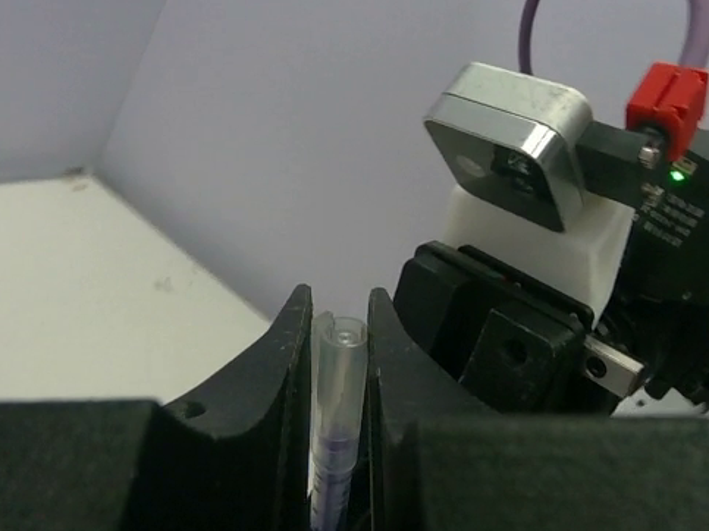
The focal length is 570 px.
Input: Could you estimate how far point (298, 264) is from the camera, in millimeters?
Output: about 876 mm
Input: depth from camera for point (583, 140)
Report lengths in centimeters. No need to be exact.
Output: about 14 cm
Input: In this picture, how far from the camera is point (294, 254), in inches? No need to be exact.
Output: about 34 in
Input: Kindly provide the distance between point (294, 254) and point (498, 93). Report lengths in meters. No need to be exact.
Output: about 0.74 m
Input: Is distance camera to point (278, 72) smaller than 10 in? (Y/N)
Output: N
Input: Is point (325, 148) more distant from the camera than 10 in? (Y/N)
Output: Y
